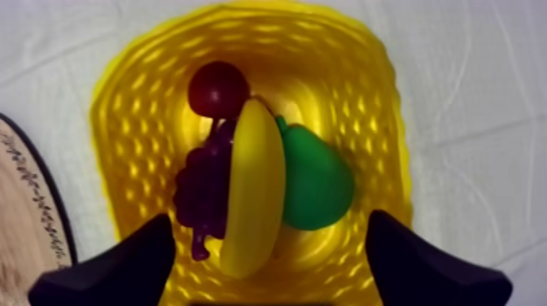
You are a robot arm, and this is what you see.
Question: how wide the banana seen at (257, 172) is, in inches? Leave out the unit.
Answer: 1.4

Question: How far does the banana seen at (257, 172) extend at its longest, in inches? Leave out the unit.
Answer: 4.8

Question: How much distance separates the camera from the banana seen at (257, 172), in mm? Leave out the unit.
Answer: 197

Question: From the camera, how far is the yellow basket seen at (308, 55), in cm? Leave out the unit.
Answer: 22.6

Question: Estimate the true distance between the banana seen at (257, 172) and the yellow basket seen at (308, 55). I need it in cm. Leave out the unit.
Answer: 9.6

